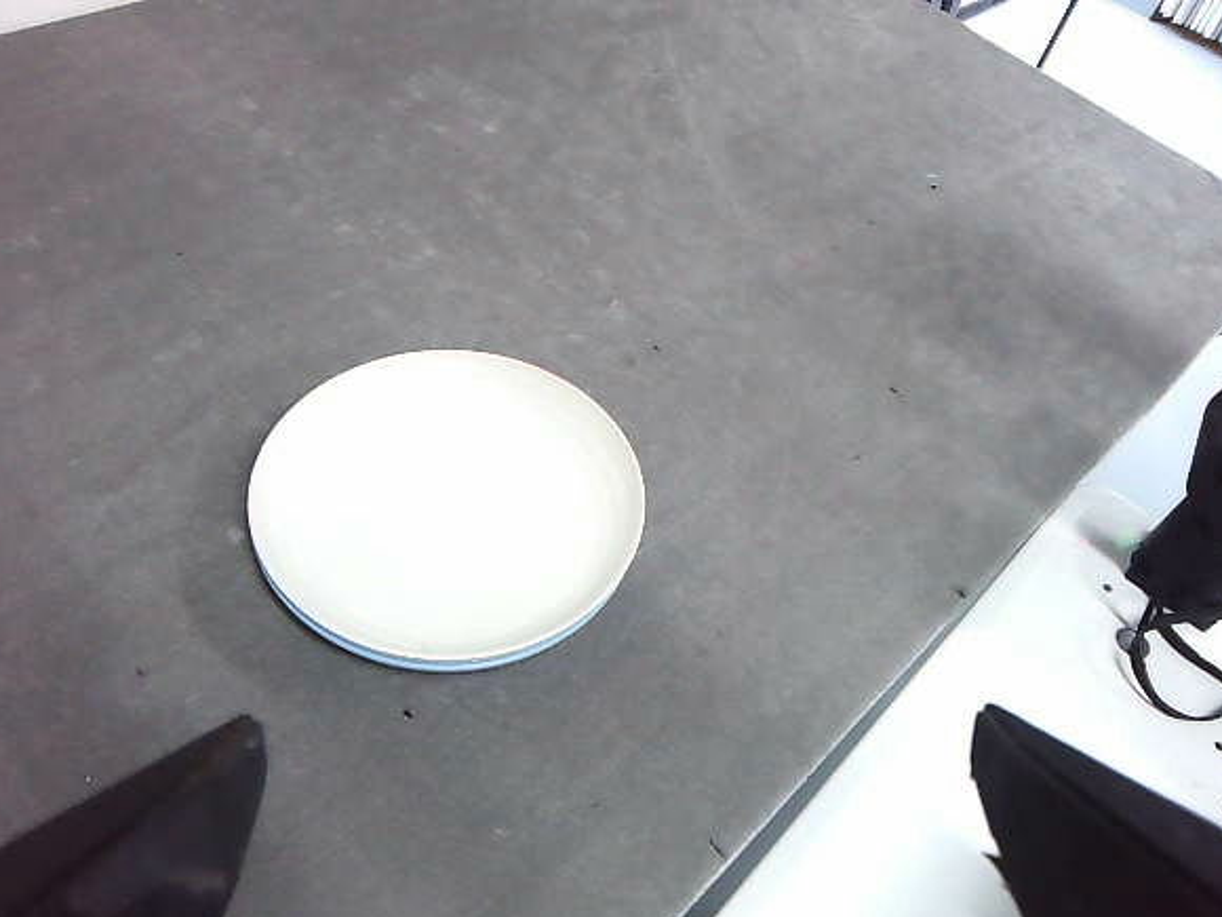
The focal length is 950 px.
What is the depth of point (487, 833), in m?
0.429
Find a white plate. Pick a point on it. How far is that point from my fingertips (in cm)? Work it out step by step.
Where the fingertips would meet: pixel (630, 736), depth ≈ 12.3 cm
White plate: pixel (445, 500), depth ≈ 51.8 cm
Forward = object depth − fingertip depth = 51.8 − 12.3 = 39.5 cm
Right of the fingertips ≈ -9.7 cm
Down from the fingertips ≈ -3.3 cm
Distance = √(forward² + right² + down²) = √(39.5² + (-9.7)² + (-3.3)²) = 40.8 cm
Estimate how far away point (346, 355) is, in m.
0.589
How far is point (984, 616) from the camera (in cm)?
54.9
